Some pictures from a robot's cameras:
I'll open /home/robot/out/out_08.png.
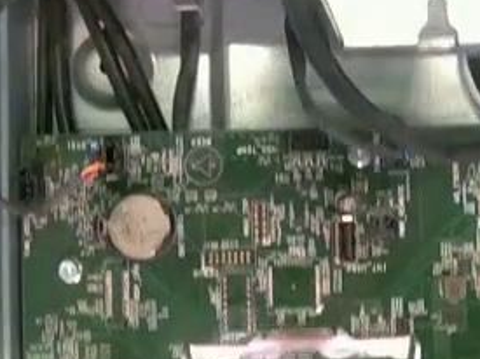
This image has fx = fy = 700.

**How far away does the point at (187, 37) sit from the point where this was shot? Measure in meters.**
Roughly 0.240 m.

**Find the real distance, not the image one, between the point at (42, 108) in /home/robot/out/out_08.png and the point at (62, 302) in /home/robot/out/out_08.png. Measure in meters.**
Best guess: 0.066 m.

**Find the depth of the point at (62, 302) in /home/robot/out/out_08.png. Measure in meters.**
The camera is 0.228 m from the point at (62, 302) in /home/robot/out/out_08.png.

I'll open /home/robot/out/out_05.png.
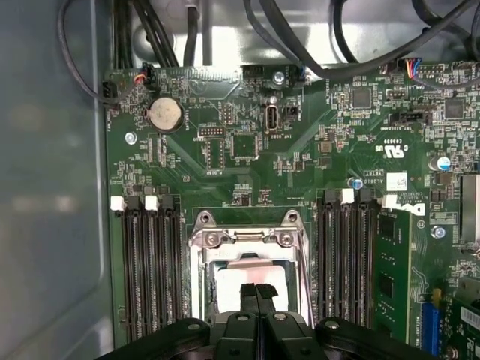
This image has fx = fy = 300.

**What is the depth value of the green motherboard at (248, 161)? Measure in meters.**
The camera is 0.189 m from the green motherboard at (248, 161).

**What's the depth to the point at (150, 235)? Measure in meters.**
The point at (150, 235) sits about 0.191 m away.

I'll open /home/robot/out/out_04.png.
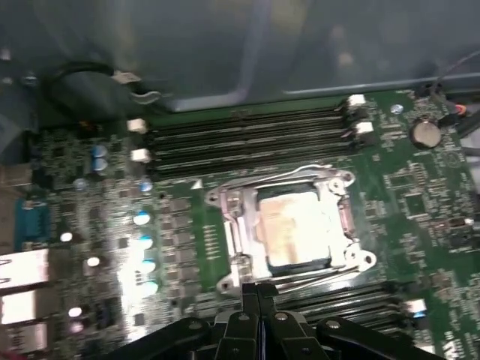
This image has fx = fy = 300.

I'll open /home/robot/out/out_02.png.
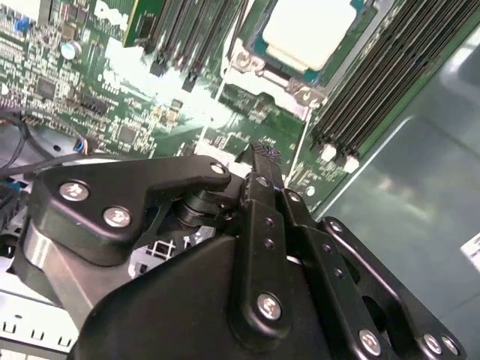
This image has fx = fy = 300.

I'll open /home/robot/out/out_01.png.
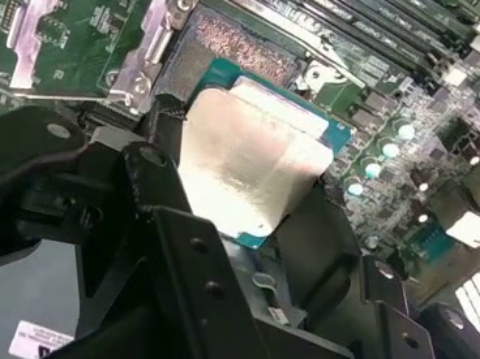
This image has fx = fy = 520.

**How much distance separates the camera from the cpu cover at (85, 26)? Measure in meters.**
0.237 m, roughly.

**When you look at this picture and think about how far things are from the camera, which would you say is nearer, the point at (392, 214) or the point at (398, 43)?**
Looks like the point at (398, 43).

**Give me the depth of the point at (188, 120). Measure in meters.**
0.137 m from the camera.

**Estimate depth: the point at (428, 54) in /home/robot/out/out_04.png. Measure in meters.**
Estimated at 0.190 m.

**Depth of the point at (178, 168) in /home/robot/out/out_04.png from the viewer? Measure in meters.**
0.195 m from the camera.

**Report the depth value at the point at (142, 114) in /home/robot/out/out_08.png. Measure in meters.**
0.238 m from the camera.

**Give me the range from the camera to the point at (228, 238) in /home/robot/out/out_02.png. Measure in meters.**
Roughly 0.087 m.

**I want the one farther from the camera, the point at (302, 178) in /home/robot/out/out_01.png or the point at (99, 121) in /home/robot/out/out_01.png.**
The point at (99, 121) in /home/robot/out/out_01.png is the farther one.

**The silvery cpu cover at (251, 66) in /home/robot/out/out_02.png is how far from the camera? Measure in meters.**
Maybe 0.184 m.

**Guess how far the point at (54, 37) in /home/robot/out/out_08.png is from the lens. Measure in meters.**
The depth is 0.244 m.

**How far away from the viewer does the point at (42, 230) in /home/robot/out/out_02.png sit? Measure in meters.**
Close to 0.065 m.

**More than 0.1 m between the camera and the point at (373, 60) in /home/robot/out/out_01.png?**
yes

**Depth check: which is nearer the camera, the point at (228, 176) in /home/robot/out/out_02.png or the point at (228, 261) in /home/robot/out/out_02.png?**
It's the point at (228, 261) in /home/robot/out/out_02.png.

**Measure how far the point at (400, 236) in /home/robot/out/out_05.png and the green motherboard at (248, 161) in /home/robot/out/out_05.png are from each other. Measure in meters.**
Just about 0.097 m.

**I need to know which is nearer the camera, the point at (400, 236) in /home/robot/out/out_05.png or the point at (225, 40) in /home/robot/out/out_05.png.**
The point at (400, 236) in /home/robot/out/out_05.png, by the look of it.

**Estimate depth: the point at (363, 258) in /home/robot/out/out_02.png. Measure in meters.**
The depth is 0.105 m.

